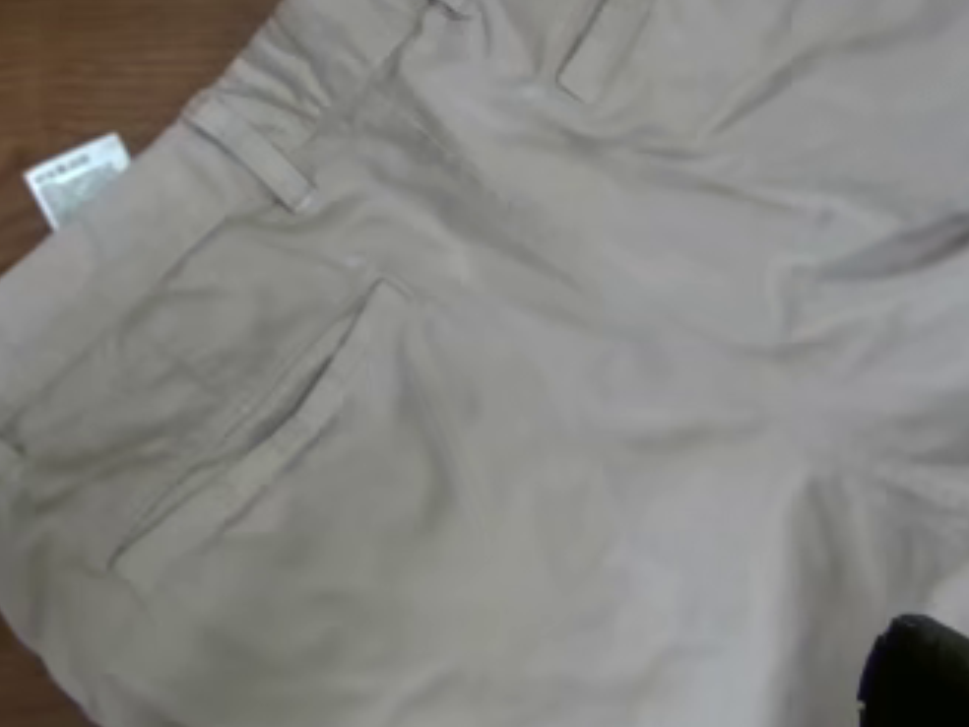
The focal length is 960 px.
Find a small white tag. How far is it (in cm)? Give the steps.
Pixel: (69, 178)
Opposite edges: (39, 203), (113, 136)
Size in pixels = sqrt((113 - 39)^2 + (203 - 136)^2) = 100 px
Actual size: about 3.7 cm
Depth = focal length * actual size / size in pixels = 960 * 3.7 / 100 = 35.5 cm
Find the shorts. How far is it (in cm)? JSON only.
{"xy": [704, 243], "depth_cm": 38.9}
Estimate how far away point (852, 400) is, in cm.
39.8
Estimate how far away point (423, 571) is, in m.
0.357
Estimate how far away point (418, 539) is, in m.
0.359
